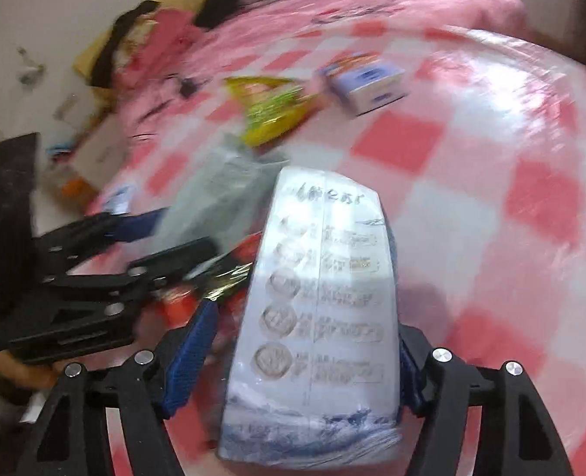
(1) depth from camera for the blue-white packet at 319,316
(Unit: millimeters) No need to be exact. Tell me briefly.
Solution: 83mm.
(2) From the camera's viewpoint, is the point at 322,80 closer in than the point at 366,278? Reply YES or NO.
Solution: NO.
(3) How far off is the point at 350,90 from whoever took this picture, in millimeters? No need to be exact. Tell me briefly.
Solution: The point at 350,90 sits about 181mm away.
(4) Which one is more distant from the lens: the point at 92,73 or the point at 338,329? Tell me briefly.
Solution: The point at 92,73 is further away.
